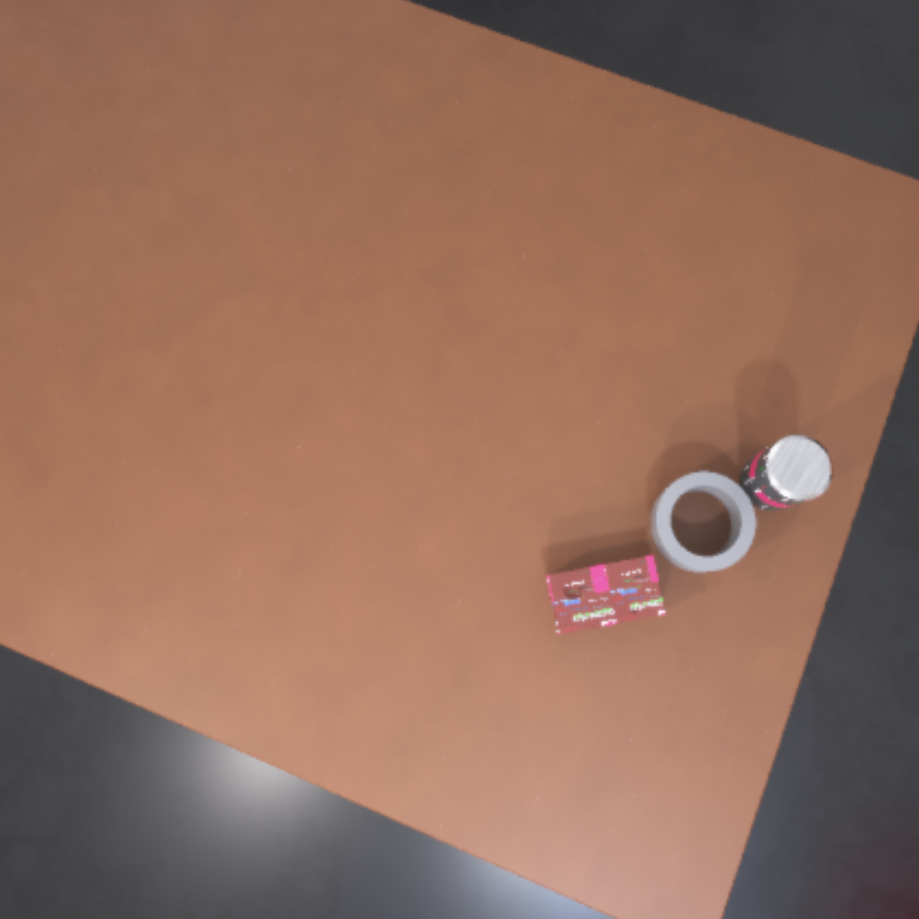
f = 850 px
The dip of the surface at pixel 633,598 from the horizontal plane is 1 deg.
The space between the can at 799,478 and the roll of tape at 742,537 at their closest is 9 mm.
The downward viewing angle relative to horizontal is 80 deg.
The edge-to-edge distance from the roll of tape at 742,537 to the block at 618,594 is 14 mm.
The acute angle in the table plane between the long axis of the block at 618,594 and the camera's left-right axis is 10 deg.
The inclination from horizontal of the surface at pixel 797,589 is 0 deg.
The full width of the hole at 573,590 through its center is 20 mm.
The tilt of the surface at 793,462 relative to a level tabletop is 0 deg.
